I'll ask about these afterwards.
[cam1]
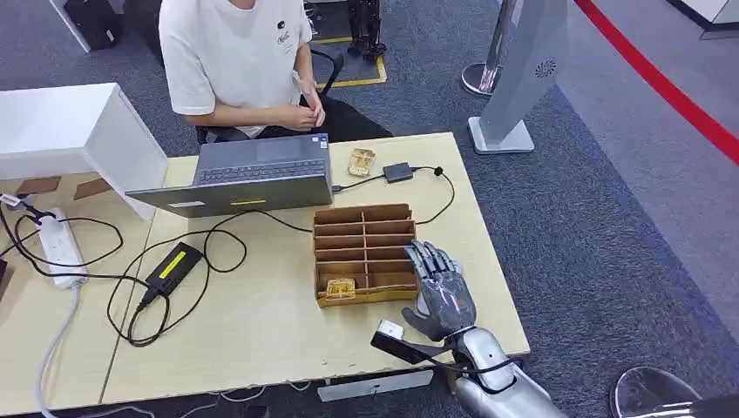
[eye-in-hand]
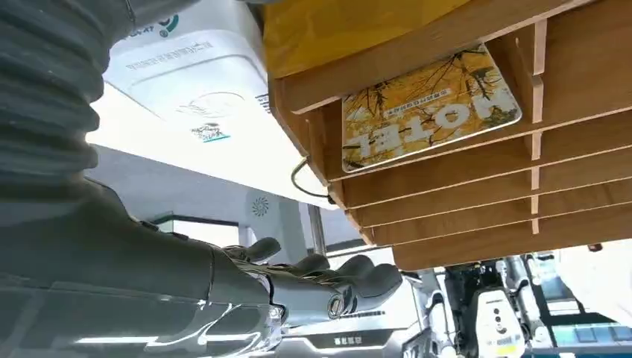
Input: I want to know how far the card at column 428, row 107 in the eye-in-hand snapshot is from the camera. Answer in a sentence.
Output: The card at column 428, row 107 in the eye-in-hand snapshot is at a depth of 4 inches.
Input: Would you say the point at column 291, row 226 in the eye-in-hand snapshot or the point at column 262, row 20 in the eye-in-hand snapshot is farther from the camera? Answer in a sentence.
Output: Measured from the camera, the farther of the point at column 291, row 226 in the eye-in-hand snapshot and the point at column 262, row 20 in the eye-in-hand snapshot is the point at column 291, row 226 in the eye-in-hand snapshot.
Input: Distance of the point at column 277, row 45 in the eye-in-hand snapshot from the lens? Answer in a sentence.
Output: The point at column 277, row 45 in the eye-in-hand snapshot appears at a camera distance of 6 inches.
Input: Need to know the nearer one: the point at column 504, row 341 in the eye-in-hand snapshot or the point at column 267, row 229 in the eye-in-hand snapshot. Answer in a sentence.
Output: Of the two, the point at column 504, row 341 in the eye-in-hand snapshot and the point at column 267, row 229 in the eye-in-hand snapshot, the one nearest the camera is the point at column 267, row 229 in the eye-in-hand snapshot.
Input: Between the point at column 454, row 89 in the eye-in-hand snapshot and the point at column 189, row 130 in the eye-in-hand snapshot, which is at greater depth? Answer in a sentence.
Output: From the camera's viewpoint, the farther of the point at column 454, row 89 in the eye-in-hand snapshot and the point at column 189, row 130 in the eye-in-hand snapshot is the point at column 189, row 130 in the eye-in-hand snapshot.
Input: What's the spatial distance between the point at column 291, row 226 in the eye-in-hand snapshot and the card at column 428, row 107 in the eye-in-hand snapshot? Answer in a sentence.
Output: The point at column 291, row 226 in the eye-in-hand snapshot and the card at column 428, row 107 in the eye-in-hand snapshot are 56 inches apart.
